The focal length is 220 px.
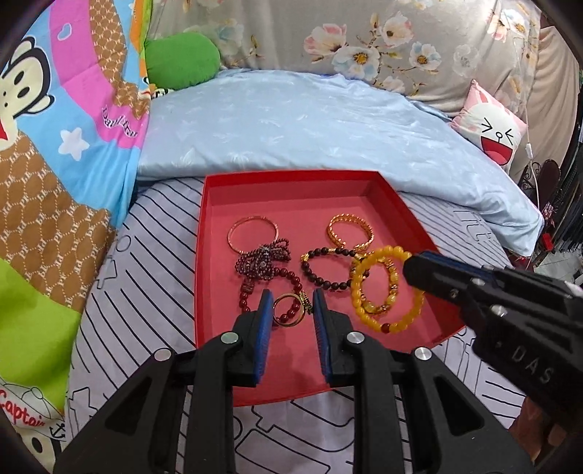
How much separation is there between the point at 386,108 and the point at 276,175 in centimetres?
66.6

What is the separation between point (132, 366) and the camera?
0.459 ft

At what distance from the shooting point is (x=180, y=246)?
0.779 ft

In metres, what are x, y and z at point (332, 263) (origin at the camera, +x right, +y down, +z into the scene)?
(0.046, 0.029, 0.244)

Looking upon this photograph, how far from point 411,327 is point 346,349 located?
17.0cm

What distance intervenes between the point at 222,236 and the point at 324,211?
0.137 metres

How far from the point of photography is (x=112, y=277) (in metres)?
0.193

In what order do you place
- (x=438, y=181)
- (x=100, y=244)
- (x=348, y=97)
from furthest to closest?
(x=348, y=97) → (x=438, y=181) → (x=100, y=244)

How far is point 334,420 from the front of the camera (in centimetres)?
13.7

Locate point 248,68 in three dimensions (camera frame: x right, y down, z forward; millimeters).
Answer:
(-191, -751, 782)

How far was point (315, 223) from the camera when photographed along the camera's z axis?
0.282 m

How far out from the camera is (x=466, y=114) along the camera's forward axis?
687 mm

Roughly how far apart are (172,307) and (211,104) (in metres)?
0.498

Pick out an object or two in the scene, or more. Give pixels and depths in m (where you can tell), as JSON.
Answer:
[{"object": "grey striped sheet", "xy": [146, 277], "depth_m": 0.203}, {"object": "light blue quilt", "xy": [292, 120], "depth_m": 0.424}, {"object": "green cushion", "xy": [182, 58], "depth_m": 0.556}, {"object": "thin gold bangle", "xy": [253, 233]}, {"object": "red tray", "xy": [199, 255], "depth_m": 0.179}, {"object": "pink pillow", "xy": [492, 128]}]

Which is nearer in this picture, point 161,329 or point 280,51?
point 161,329

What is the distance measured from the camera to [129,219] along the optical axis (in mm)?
252

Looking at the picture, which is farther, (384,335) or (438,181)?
(438,181)

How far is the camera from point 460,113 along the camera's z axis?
2.361ft
